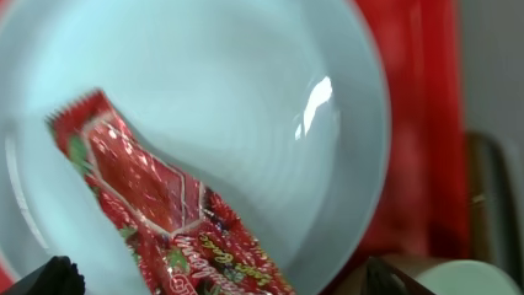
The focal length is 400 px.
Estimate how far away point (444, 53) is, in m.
0.219
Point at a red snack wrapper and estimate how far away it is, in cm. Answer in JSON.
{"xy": [223, 293], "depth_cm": 16.9}
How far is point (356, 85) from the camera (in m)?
0.197
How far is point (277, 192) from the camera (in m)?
0.200
